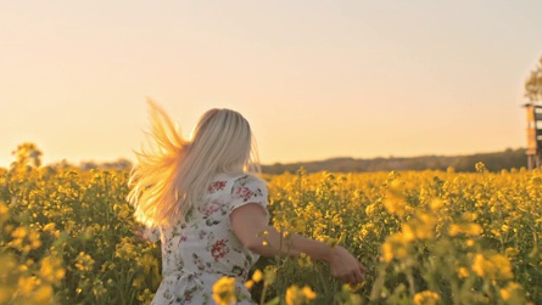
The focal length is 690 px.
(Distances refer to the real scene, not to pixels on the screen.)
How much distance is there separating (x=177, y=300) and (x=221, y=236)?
39cm

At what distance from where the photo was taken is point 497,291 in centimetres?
240

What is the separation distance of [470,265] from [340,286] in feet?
5.82

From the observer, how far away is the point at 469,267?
101 inches

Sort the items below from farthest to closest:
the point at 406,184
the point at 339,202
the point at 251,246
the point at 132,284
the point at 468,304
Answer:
the point at 406,184 → the point at 339,202 → the point at 132,284 → the point at 251,246 → the point at 468,304

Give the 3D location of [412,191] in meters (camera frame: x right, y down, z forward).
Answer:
(1.82, 0.50, 8.91)

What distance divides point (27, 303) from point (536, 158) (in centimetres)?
2444

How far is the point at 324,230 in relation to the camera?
5.42 m

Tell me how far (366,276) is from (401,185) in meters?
4.43

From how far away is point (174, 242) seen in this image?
3.68 m

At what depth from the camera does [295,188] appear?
27.0 feet

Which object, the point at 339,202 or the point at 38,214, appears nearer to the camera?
the point at 38,214

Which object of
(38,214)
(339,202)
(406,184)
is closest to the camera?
(38,214)

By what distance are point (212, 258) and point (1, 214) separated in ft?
4.41

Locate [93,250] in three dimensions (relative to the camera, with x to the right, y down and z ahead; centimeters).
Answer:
(-131, 73, 512)

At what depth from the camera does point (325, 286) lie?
3812mm

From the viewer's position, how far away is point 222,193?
139 inches

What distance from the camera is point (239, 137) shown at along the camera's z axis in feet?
11.9

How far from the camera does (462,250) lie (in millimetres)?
3414

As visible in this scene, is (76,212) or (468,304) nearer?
(468,304)

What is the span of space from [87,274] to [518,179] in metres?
9.09

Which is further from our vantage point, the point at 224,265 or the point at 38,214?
the point at 38,214

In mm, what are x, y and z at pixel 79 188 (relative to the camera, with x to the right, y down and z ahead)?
(-2004, 384, 7285)
